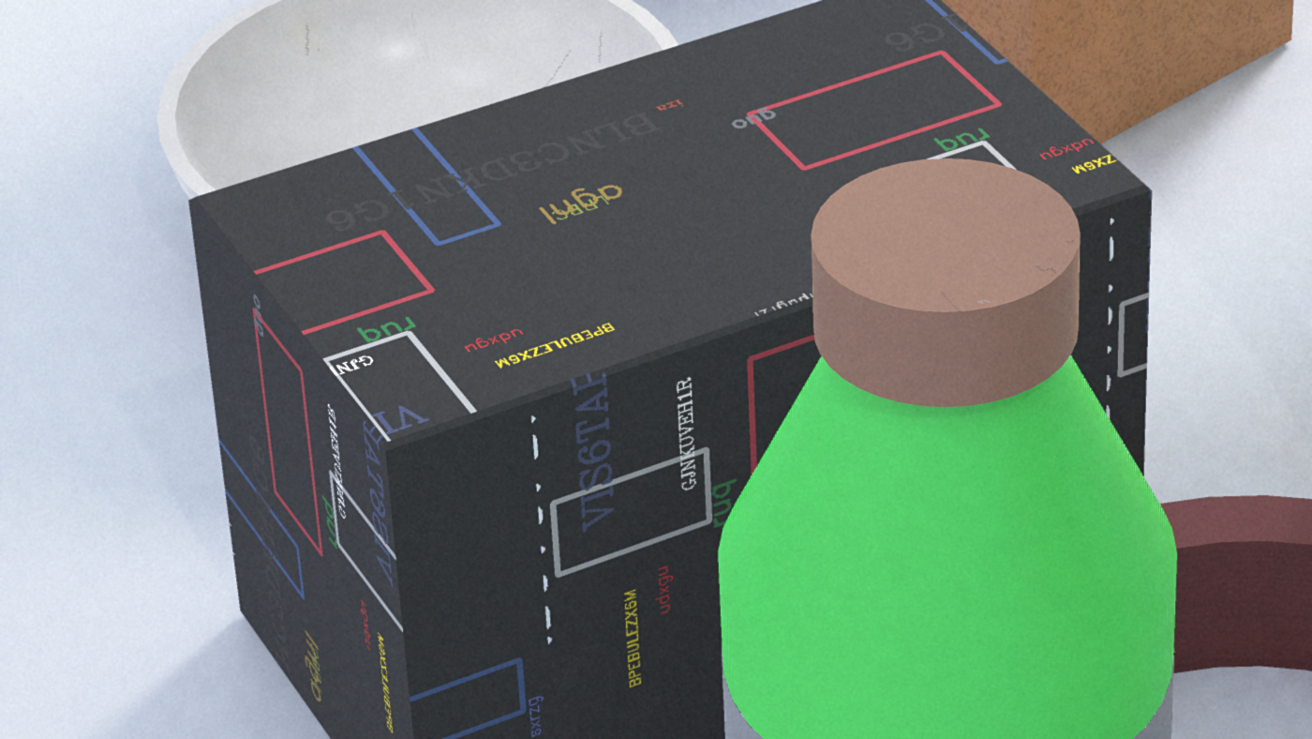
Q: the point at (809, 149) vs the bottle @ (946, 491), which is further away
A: The point at (809, 149).
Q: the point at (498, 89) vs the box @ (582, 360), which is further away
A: The point at (498, 89).
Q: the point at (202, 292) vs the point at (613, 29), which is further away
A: The point at (613, 29).
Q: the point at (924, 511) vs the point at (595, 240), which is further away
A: The point at (595, 240).
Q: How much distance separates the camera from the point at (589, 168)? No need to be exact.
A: About 65 cm.
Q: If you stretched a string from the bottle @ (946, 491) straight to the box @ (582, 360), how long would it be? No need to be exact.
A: About 11 cm.
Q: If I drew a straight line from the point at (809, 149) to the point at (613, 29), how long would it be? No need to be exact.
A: About 14 cm.
